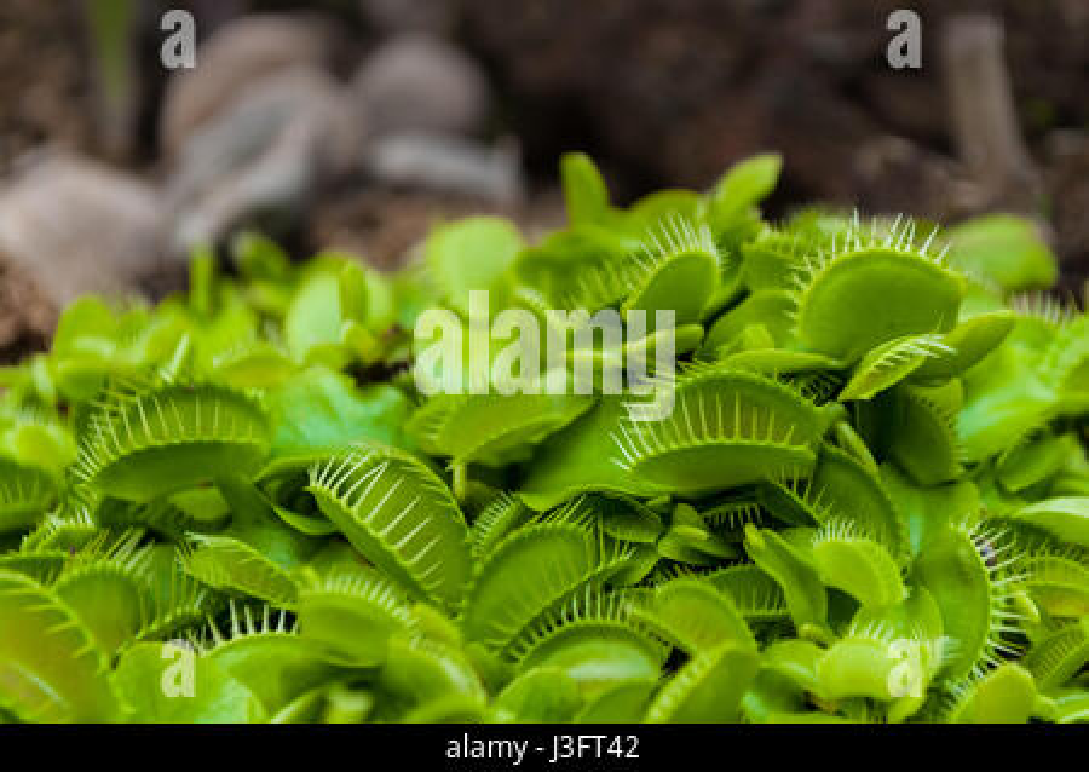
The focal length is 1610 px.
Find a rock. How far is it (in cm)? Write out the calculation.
Pixel: (264, 158)
Opposite edges: (173, 233), (342, 98)
Size in pixels = sqrt((342 - 173)^2 + (233 - 98)^2) = 216 px
Physical size: about 4.8 cm
Depth = focal length * physical size / size in pixels = 1610 * 4.8 / 216 = 35.8 cm
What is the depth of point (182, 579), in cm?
16.2
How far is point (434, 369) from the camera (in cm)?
17.1
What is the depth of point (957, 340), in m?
0.161
